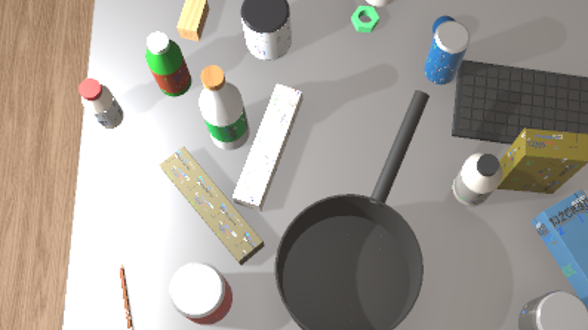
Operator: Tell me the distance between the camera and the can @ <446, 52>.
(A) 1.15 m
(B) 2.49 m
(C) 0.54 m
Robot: (A)
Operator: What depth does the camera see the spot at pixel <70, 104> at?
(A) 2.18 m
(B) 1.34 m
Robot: (A)
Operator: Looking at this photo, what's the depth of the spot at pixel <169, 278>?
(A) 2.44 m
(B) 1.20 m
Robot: (B)
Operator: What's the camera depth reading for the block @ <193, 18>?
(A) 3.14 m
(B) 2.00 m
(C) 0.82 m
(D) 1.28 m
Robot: (D)
